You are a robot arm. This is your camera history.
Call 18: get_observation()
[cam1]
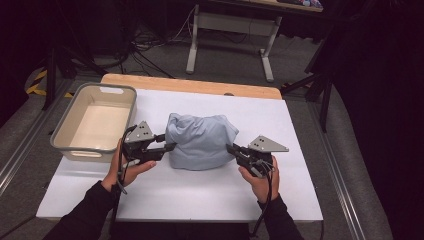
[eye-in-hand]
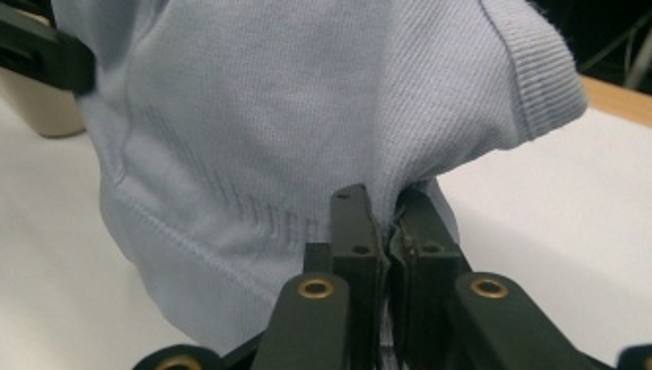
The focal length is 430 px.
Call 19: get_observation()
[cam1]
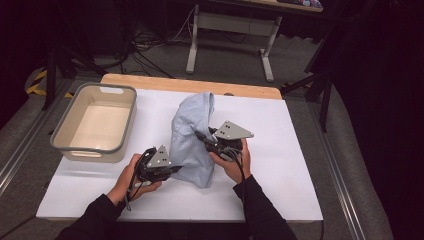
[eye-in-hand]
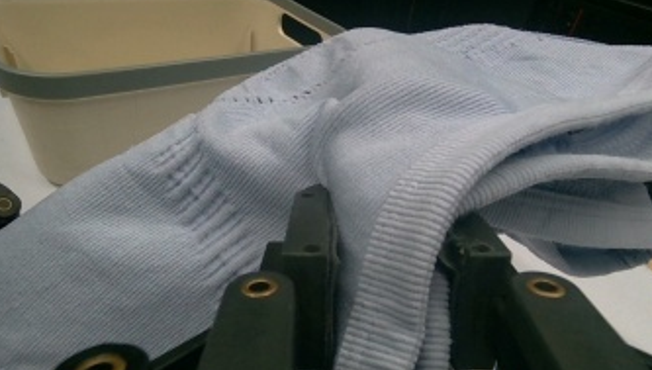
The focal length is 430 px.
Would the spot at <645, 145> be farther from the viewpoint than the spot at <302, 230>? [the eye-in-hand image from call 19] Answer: Yes.
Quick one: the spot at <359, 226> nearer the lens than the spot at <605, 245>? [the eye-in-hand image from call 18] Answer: Yes.
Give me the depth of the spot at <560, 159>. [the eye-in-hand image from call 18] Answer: Roughly 312 mm.
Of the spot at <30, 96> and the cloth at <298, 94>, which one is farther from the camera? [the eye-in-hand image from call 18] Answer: The spot at <30, 96>.
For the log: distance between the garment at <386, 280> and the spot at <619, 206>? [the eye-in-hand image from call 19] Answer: Roughly 90 mm.
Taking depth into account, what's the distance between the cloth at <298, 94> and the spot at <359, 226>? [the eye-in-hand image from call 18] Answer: Roughly 49 mm.
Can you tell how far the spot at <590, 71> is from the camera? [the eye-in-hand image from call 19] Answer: Roughly 154 mm.
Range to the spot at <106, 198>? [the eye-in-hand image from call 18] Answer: Roughly 191 mm.
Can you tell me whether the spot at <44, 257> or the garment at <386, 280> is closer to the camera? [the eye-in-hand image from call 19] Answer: The garment at <386, 280>.
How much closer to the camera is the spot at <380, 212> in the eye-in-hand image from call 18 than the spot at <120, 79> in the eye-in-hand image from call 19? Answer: 167 mm.
